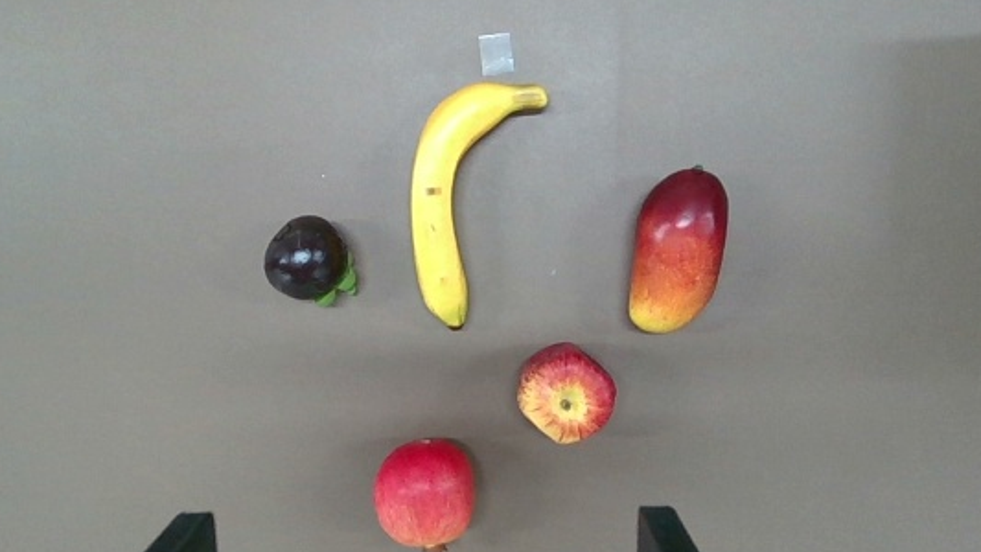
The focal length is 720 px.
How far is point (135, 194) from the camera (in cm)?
56.7
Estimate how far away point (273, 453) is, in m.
0.584
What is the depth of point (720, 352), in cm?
55.4
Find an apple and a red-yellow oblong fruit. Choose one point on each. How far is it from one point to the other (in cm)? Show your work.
Apple: pixel (567, 391), depth ≈ 50.2 cm
Red-yellow oblong fruit: pixel (681, 225), depth ≈ 49.2 cm
Difference across the image ≈ 13.9 cm
Depth difference = 50.2 - 49.2 = 1.0 cm
Distance = √(difference across the image² + depth difference²) = √(13.9² + 1.0²) = 13.9 cm
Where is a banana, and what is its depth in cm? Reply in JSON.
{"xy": [477, 109], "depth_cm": 51.6}
